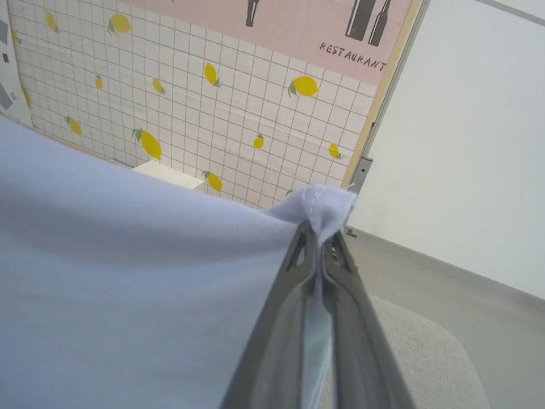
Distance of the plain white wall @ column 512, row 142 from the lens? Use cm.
~74.9 cm
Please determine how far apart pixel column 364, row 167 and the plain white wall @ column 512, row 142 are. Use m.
~0.445 m
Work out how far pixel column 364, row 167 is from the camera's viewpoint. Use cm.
~92.7 cm
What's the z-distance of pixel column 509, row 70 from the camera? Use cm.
~67.8 cm
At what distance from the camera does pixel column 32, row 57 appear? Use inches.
~41.5 in
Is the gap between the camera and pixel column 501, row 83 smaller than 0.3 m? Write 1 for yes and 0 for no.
0
